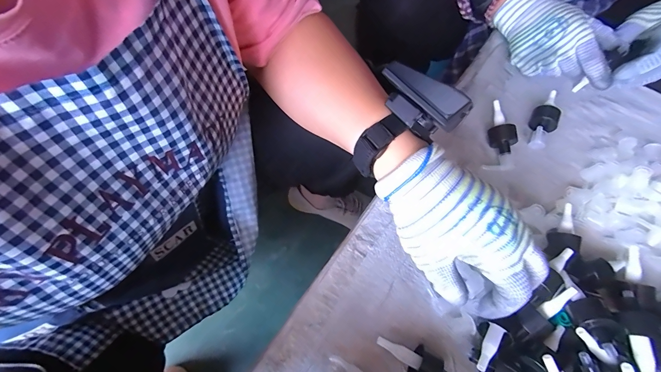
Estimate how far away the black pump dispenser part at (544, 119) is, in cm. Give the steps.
Opposite edges: (556, 90), (533, 149)
Actual span ≈ 7.9 cm
Span in pixels = √((556 − 533)² + (149 − 90)²) = 63 px
Focal length ≈ 300 px
Depth = focal length × actual span ÷ span in pixels = 300 × 7.9 ÷ 63 = 37.6 cm
